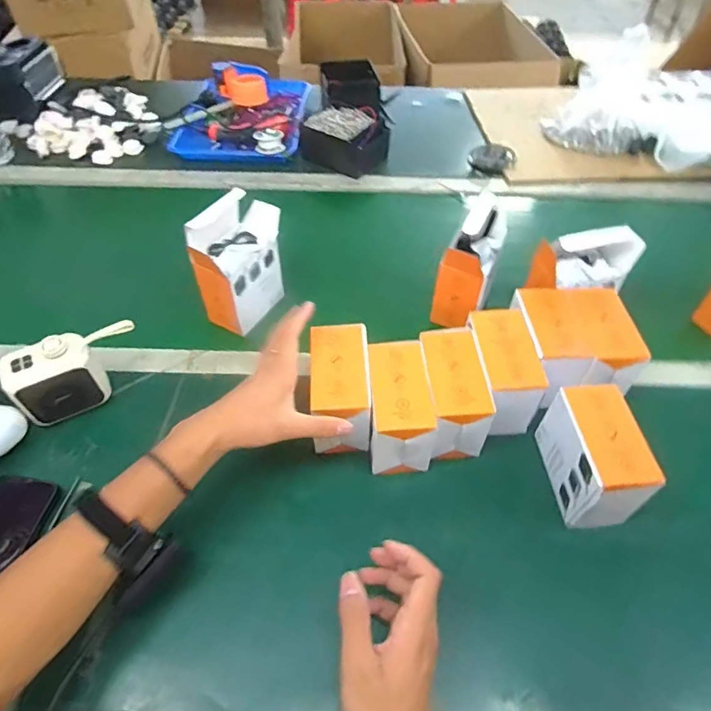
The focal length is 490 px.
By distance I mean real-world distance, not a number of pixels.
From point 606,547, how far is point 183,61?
2508mm

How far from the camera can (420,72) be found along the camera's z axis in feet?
4.808

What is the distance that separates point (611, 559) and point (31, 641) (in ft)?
1.698

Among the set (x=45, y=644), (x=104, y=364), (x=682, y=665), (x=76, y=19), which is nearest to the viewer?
(x=45, y=644)

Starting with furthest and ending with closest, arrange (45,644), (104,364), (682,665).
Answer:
(104,364) → (682,665) → (45,644)

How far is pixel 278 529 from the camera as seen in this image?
1.724ft

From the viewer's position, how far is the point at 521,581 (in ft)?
1.704

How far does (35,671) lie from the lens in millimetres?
390

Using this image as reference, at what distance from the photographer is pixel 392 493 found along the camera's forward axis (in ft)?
1.822

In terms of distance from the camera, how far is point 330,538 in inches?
20.49

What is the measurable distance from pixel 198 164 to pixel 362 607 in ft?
3.042

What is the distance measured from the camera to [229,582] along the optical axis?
49.2cm

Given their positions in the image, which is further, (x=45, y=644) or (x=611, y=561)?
(x=611, y=561)

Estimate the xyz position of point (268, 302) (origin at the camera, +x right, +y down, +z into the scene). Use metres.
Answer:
(-0.127, -0.079, 0.730)

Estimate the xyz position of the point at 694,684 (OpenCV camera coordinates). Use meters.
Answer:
(0.302, 0.292, 0.446)

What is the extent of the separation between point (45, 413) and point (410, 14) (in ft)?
7.015

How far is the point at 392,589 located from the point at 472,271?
388 millimetres

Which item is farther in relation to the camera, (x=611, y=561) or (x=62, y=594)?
(x=611, y=561)

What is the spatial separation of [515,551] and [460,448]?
11.9cm

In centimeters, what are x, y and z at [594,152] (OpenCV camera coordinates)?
(50.2, -42.4, 101.6)

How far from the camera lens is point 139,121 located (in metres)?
1.059

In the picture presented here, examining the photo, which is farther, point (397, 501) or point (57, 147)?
point (57, 147)

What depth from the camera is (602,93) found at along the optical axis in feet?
3.459
